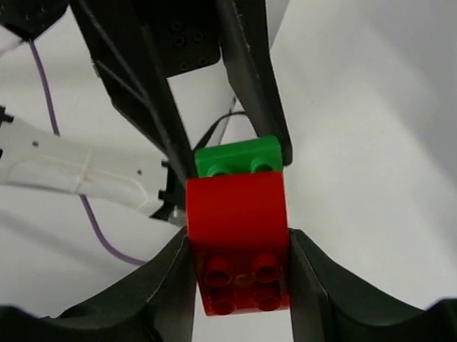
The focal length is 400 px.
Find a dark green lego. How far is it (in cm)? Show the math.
Position in the image: (253, 155)
Opposite edges: (196, 160), (281, 152)
Span in the image = √((281 − 196)² + (160 − 152)²) = 85 px
Real span ≈ 3.1 cm
Depth = focal length × real span ÷ span in the image = 400 × 3.1 ÷ 85 = 14.6 cm
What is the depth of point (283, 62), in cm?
62.2
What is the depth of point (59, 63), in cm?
74.9
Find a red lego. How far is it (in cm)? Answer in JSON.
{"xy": [237, 212], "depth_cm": 12.2}
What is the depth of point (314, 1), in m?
0.55
